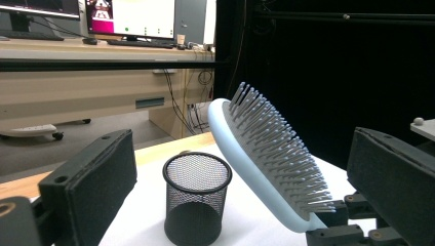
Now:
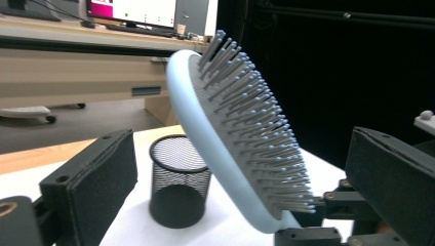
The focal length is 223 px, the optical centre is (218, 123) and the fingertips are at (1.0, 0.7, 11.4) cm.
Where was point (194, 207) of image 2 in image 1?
[210, 224]
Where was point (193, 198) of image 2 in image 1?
[209, 215]
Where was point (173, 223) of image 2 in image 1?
[190, 244]
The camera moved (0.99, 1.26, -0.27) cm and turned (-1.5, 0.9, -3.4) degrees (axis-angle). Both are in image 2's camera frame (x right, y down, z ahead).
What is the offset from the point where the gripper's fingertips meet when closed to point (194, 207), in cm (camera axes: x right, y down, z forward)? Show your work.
Same point in image 1: (210, 224)
Lens distortion: small
Without the rotation = (210, 224) rotated by (1.5, -0.9, 3.4) degrees = (201, 216)
Shift in y = 216 - 207 = 9 px, too small to triangulate
Depth ~ 29.1 cm
Right of the camera = (x - centre x) * depth / focal length = (194 - 218) * 29.1 / 223 = -3.1 cm
Down from the camera = (y - centre y) * depth / focal length = (207 - 123) * 29.1 / 223 = 11.0 cm
From the fingertips = (right, down, depth) - fingertips = (-3.1, 11.0, 29.1) - (1.0, 0.7, 11.4) = (-4.1, 10.3, 17.7) cm
Is that point where the fingertips would close? no
